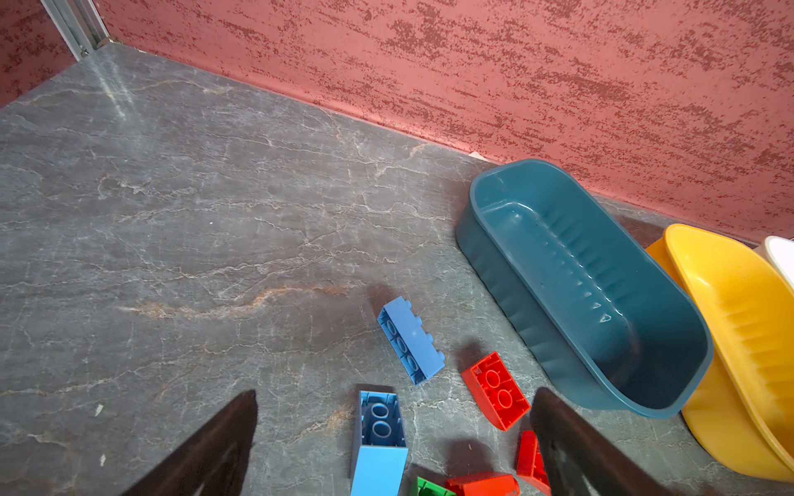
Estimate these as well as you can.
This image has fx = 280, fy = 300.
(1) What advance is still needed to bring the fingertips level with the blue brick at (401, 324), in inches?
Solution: 4.6
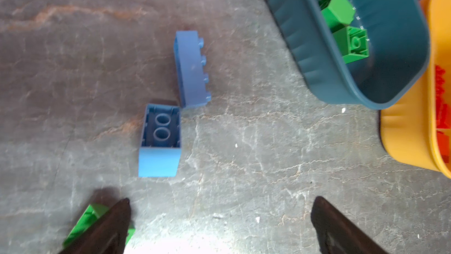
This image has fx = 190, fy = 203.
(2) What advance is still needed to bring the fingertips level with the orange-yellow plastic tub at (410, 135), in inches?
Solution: 5.2
